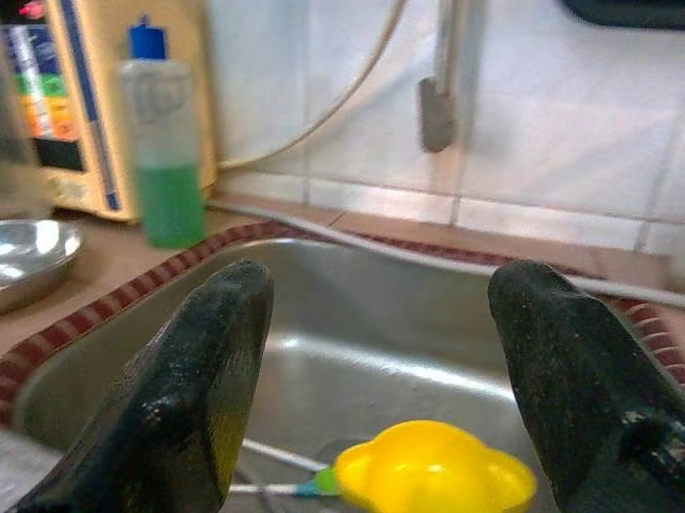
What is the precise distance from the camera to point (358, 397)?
1.480 ft

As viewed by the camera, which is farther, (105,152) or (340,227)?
(340,227)

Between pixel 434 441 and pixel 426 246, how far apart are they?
7.61 inches

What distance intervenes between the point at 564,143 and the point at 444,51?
153 mm

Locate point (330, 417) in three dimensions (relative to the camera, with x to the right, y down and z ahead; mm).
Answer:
(-13, 166, 428)

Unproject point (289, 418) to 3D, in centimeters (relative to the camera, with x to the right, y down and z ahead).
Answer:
(-5.3, 16.7, 42.7)

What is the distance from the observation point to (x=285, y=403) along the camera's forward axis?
44.5 cm

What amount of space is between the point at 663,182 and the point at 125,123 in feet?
1.671

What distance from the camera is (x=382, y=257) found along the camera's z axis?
0.447 meters

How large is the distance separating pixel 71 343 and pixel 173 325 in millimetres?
289

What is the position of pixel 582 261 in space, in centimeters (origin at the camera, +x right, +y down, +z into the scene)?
(23.7, 1.0, 42.3)

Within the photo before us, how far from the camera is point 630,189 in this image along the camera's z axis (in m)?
0.430

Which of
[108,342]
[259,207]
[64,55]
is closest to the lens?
[108,342]

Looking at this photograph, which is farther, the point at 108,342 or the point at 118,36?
the point at 118,36

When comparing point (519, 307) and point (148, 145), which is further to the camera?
point (148, 145)

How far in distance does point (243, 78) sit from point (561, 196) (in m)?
0.391

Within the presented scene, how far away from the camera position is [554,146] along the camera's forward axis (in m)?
0.438

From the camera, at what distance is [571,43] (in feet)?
1.320

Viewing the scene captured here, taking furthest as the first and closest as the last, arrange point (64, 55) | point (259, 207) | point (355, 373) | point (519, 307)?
point (259, 207), point (355, 373), point (64, 55), point (519, 307)

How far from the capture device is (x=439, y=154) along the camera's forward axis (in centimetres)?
47.8

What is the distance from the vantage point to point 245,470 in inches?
14.61

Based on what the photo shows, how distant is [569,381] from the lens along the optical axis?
6.7cm

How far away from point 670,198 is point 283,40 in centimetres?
44.0
